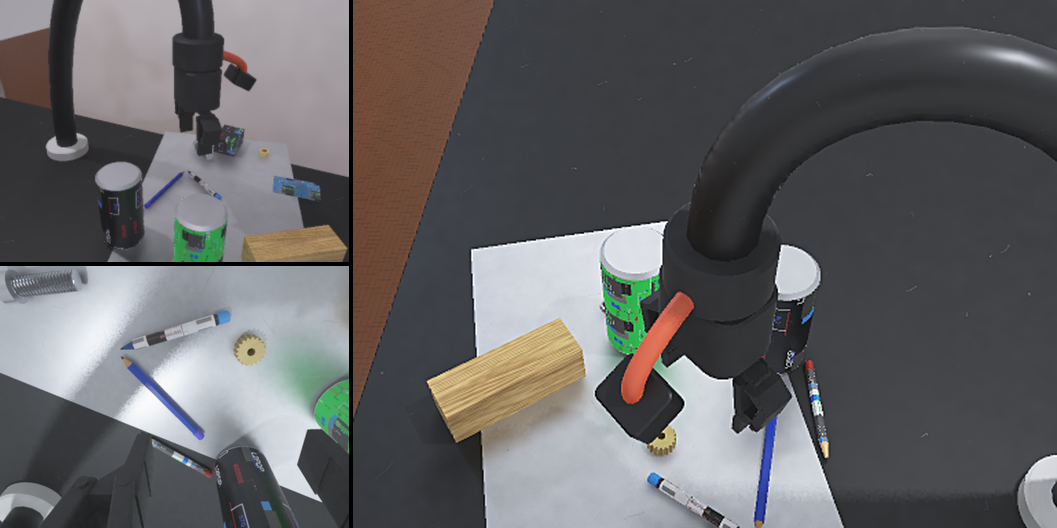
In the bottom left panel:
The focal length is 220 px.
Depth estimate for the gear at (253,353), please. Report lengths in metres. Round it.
around 0.20 m

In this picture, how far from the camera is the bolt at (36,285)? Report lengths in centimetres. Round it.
around 17 cm

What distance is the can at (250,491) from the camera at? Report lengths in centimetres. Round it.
around 21 cm

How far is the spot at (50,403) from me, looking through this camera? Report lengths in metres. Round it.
around 0.24 m

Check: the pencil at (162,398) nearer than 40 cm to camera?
yes

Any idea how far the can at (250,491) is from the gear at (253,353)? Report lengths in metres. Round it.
around 0.13 m

